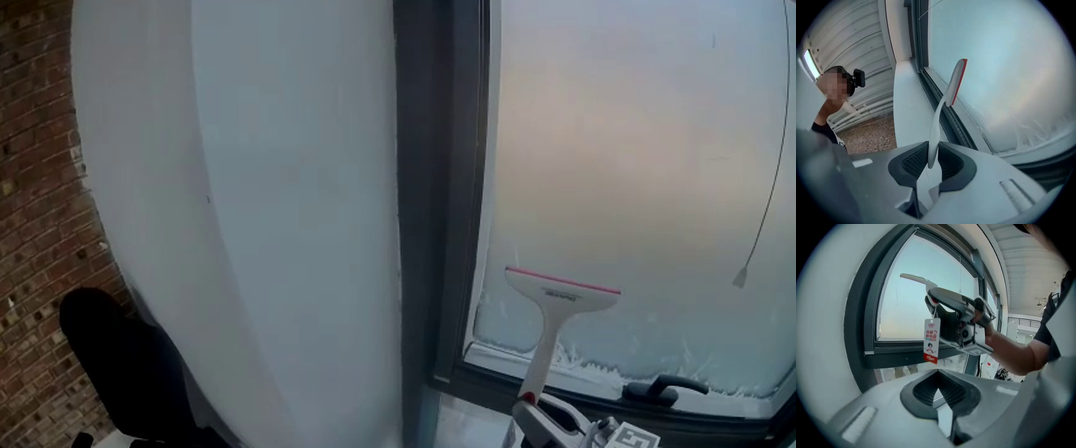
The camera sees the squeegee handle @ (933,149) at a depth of 9.5 cm.
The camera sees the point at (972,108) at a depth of 24.9 cm.
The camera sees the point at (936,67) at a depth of 43.4 cm.
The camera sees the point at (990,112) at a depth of 17.1 cm.
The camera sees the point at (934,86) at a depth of 40.0 cm.
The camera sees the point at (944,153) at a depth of 8.0 cm.
